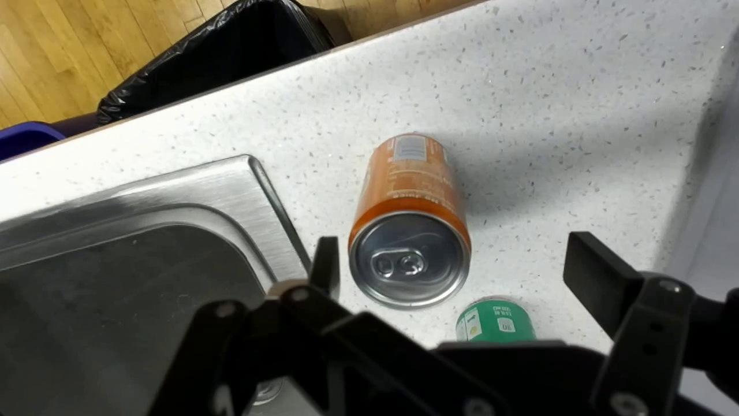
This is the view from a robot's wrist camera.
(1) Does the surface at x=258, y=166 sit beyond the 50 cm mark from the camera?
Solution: no
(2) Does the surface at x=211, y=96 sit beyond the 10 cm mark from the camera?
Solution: yes
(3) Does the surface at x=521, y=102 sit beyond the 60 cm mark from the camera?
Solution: no
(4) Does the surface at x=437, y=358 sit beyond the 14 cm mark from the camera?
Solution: no
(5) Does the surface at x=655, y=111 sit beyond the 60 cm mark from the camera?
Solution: no
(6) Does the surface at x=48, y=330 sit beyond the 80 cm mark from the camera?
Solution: no
